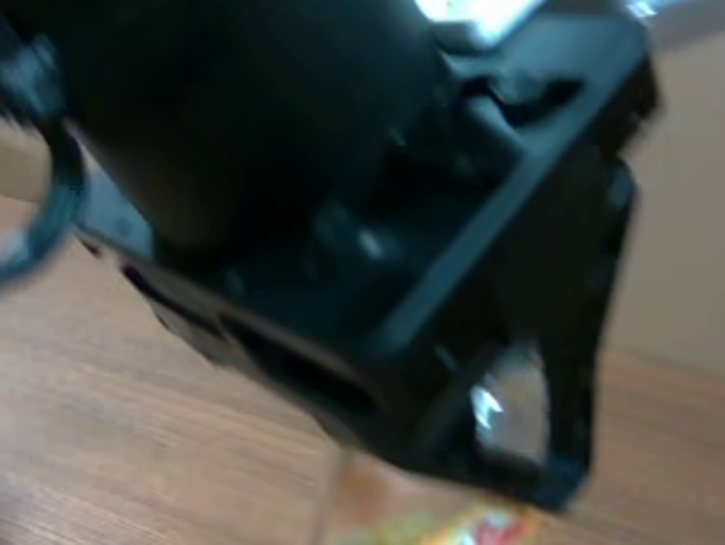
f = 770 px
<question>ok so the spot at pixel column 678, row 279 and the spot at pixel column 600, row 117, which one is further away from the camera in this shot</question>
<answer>The spot at pixel column 678, row 279.</answer>
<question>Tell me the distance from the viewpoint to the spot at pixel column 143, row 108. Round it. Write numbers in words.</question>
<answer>Ten centimetres.</answer>
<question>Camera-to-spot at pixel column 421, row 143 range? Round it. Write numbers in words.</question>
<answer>Eleven centimetres.</answer>
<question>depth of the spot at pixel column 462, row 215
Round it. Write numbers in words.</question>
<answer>Ten centimetres.</answer>
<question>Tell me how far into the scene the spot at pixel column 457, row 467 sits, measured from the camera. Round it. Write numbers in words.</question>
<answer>Thirteen centimetres.</answer>
